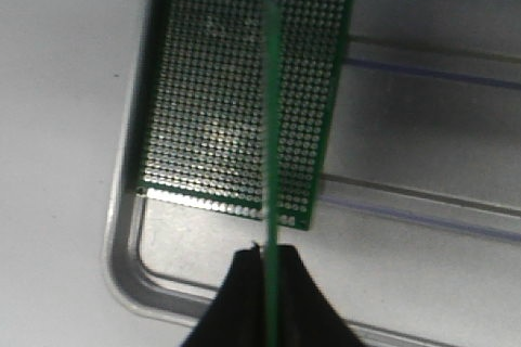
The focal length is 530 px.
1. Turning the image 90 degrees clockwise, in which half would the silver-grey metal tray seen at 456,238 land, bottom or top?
bottom
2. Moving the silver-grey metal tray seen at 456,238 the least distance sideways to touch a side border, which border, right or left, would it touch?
right
